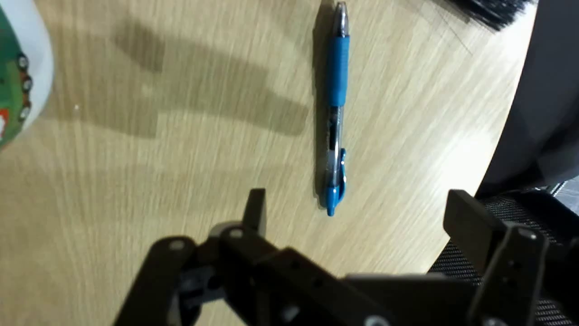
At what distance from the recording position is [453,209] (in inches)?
5.94

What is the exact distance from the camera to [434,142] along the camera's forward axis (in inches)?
8.50

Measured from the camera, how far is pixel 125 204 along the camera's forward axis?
0.232 metres

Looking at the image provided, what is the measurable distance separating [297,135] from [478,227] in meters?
0.112

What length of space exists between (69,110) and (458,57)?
22.4cm

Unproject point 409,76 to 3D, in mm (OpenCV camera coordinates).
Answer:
(67, -50, 190)

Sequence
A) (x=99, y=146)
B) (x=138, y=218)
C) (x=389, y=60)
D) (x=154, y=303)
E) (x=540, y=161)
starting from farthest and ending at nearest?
(x=540, y=161)
(x=138, y=218)
(x=99, y=146)
(x=389, y=60)
(x=154, y=303)

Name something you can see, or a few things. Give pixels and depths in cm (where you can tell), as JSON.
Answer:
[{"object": "green band", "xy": [40, 63]}, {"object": "pen", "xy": [338, 72], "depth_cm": 17.7}]

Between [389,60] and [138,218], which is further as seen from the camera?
[138,218]

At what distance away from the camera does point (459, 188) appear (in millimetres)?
238

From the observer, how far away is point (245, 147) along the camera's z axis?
0.210m

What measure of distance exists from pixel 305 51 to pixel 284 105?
3.3cm

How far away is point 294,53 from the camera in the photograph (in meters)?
0.179

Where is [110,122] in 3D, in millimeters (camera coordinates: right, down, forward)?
(-108, -25, 197)

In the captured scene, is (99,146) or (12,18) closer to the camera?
(12,18)

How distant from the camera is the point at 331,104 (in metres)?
0.187

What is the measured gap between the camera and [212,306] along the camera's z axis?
0.302 meters

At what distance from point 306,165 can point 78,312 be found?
0.832 feet
